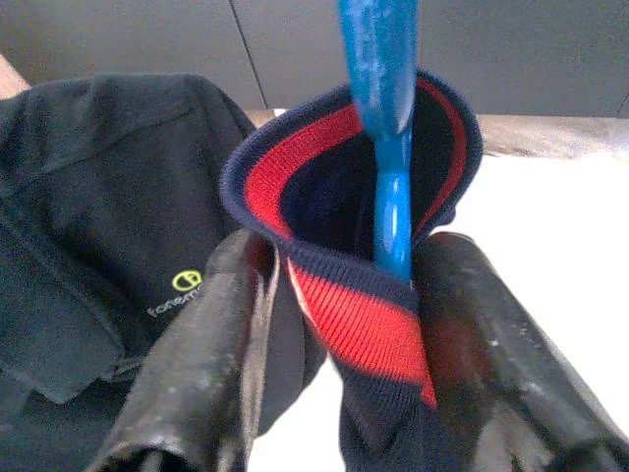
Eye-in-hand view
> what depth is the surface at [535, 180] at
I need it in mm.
It's 893 mm away.
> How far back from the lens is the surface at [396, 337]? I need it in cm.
Maybe 6.9 cm.
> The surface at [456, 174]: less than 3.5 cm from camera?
No.
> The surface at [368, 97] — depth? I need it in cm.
Approximately 6.4 cm.
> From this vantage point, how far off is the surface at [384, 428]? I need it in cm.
Its depth is about 7.2 cm.
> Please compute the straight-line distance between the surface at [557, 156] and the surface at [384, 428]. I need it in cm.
Approximately 103.1 cm.
